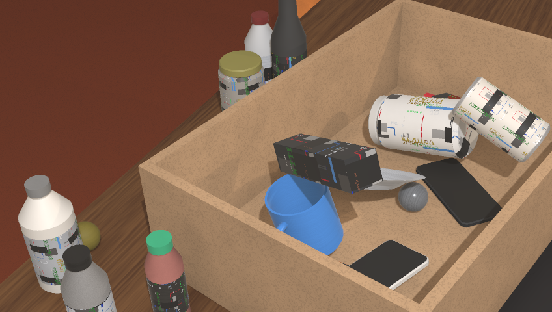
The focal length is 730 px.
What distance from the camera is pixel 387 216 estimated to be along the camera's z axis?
1.05m

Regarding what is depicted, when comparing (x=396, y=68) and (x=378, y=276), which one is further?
(x=396, y=68)

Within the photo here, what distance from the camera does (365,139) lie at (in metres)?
1.21

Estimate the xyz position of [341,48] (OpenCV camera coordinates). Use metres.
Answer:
(0.102, -0.168, 1.144)

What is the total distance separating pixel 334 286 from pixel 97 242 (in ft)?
1.33

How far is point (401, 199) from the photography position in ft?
3.43

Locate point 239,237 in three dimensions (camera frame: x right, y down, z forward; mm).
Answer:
(-41, 92, 827)

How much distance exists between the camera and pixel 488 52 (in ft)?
3.89

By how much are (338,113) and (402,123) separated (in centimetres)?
13.3

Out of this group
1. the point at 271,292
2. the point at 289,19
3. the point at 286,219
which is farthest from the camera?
the point at 289,19

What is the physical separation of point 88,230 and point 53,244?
0.09 meters

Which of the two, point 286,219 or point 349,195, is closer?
point 286,219

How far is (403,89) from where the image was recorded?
1.33 meters

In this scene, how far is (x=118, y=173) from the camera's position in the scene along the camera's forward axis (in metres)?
2.74

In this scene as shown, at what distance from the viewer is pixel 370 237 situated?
1.02 meters

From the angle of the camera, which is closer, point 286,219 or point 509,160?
point 286,219

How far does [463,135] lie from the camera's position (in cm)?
108.0

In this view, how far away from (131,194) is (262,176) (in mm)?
207

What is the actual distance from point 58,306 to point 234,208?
0.977ft

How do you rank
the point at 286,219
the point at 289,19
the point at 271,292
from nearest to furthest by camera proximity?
the point at 271,292 → the point at 286,219 → the point at 289,19

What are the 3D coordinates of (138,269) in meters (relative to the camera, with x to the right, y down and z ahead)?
(-0.187, 0.155, 0.997)

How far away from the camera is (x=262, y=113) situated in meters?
1.04

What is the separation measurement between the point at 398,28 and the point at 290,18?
20.1 cm
